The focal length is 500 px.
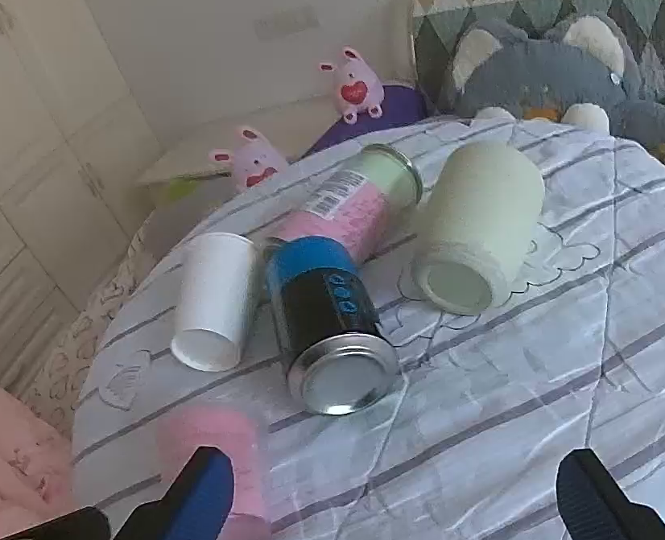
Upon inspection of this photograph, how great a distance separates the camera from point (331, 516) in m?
0.239

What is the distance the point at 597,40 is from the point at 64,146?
193.2 cm

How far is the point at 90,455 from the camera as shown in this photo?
1.145 ft

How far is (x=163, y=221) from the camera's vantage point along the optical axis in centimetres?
144.1

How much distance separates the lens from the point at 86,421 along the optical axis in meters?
0.384

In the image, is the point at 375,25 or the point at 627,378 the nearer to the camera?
the point at 627,378

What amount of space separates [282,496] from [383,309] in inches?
5.87

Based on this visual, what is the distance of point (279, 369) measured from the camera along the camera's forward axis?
0.344 metres

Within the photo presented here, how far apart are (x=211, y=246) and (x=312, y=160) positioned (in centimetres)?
25.9

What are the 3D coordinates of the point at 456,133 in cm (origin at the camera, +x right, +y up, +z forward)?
(13.3, 15.3, 52.6)

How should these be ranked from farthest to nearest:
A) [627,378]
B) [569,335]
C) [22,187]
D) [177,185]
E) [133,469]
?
[22,187] > [177,185] > [133,469] > [569,335] > [627,378]

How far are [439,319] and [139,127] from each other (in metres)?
2.171

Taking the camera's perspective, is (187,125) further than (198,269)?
Yes

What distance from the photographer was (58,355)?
141.0 centimetres

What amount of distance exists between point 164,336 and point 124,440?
0.108 metres

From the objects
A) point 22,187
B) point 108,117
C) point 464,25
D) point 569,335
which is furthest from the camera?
point 108,117

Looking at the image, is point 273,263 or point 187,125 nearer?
point 273,263

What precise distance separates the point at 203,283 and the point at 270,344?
0.067 metres

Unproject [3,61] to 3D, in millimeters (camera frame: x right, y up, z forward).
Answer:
(-1327, 861, 1540)

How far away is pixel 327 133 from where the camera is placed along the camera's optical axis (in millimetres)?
1061

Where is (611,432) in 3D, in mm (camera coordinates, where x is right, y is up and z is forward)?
(139, -79, 211)

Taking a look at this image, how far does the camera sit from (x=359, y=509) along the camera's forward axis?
236 millimetres

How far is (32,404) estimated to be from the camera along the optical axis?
4.173 feet
